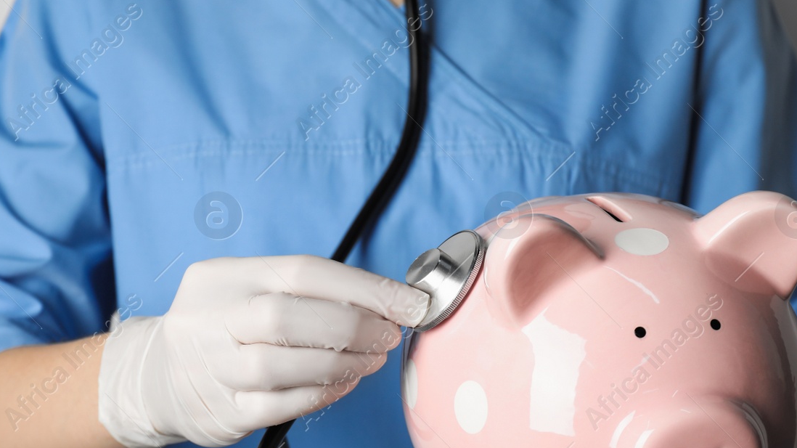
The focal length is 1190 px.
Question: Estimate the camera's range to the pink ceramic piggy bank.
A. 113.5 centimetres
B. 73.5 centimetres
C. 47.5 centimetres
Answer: C

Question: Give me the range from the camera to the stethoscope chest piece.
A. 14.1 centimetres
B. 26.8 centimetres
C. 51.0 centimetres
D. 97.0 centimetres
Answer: C

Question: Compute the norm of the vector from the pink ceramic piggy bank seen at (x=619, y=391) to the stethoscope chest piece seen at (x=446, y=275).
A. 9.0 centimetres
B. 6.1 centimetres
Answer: A

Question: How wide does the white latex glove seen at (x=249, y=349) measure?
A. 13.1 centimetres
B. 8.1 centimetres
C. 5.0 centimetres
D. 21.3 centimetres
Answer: B

